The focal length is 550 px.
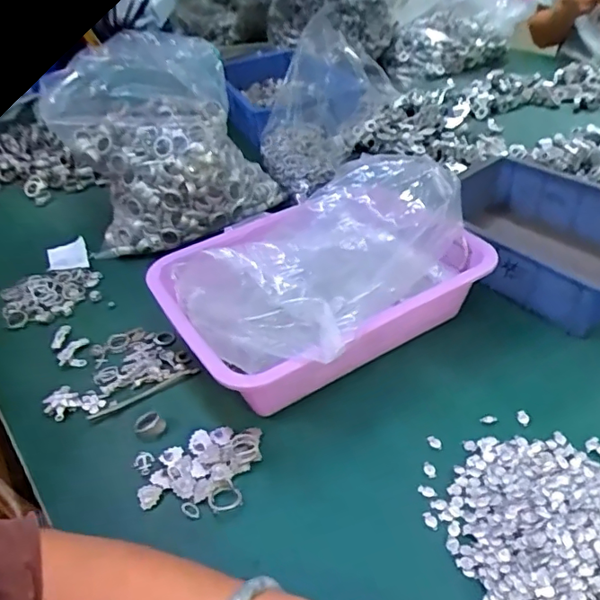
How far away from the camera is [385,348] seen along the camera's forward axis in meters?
0.535

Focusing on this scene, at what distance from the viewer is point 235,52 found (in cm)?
129.0

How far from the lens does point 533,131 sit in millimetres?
925

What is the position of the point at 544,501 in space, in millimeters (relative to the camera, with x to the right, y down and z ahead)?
(174, 143, 393)

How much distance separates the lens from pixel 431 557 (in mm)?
393

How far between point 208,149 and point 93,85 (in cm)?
15.6

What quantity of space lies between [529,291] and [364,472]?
256mm

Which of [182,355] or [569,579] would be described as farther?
[182,355]

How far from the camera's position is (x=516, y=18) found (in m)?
1.076

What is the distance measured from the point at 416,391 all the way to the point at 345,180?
23.1 cm

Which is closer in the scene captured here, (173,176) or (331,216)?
(331,216)

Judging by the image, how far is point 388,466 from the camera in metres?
0.448

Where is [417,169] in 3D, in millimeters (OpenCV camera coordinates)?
(113, -126, 534)

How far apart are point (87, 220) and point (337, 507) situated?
559mm

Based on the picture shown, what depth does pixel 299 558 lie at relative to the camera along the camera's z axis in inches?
15.82

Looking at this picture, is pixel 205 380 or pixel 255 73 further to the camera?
pixel 255 73

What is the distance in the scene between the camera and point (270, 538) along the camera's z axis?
1.359 ft

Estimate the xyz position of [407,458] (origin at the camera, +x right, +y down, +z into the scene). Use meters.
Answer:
(0.088, 0.130, 0.453)

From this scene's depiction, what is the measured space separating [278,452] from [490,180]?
441 mm

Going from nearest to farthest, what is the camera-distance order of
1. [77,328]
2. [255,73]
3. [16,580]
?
[16,580] < [77,328] < [255,73]

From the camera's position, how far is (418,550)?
0.398 m

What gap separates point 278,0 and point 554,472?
1048mm

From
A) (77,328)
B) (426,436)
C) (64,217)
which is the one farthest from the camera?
(64,217)
